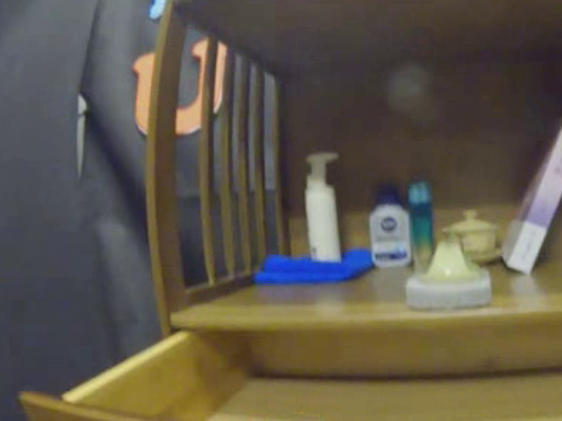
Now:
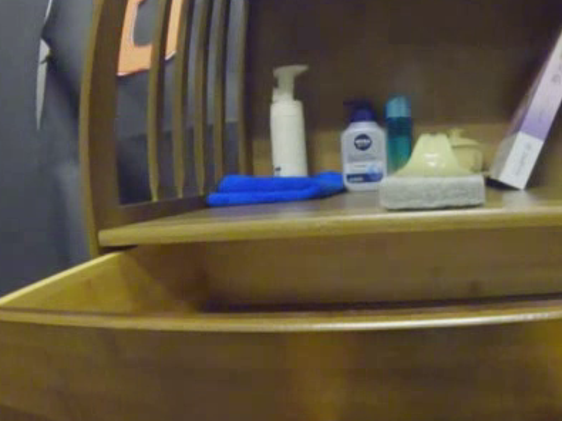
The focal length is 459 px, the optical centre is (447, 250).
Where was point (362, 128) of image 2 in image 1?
[387, 211]
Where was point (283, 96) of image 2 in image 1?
[317, 182]
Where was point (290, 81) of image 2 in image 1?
[322, 168]
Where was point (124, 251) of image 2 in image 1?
[190, 331]
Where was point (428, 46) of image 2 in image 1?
[446, 130]
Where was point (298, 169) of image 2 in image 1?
[332, 251]
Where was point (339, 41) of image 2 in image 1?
[363, 120]
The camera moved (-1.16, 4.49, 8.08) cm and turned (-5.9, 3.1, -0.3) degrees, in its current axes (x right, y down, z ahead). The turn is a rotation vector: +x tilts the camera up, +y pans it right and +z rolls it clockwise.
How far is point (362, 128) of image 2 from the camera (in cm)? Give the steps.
Match in image 1: (387, 211)
Lens distortion: too large to triangulate
Depth by eye ~ 57.7 cm
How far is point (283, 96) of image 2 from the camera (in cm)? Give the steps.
Match in image 1: (317, 182)
Lens distortion: too large to triangulate
Depth by eye ~ 52.8 cm
